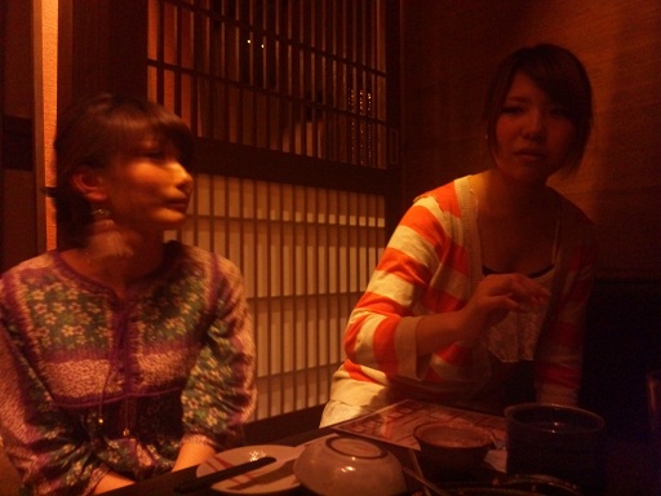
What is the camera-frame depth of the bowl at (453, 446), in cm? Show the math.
Opposite edges: (417, 442), (494, 442)
Actual size across the line of sight ≈ 9.1 cm
Apparent size = 494 − 417 = 77 px
Focal length ≈ 550 px
Depth = focal length × actual size ÷ apparent size = 550 × 9.1 ÷ 77 = 65.0 cm
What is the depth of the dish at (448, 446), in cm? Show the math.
Opposite edges: (417, 441), (493, 442)
Actual size across the line of sight ≈ 9.1 cm
Apparent size = √((493 − 417)² + (442 − 441)²) = 76 px
Depth = focal length × actual size ÷ apparent size = 550 × 9.1 ÷ 76 = 65.9 cm
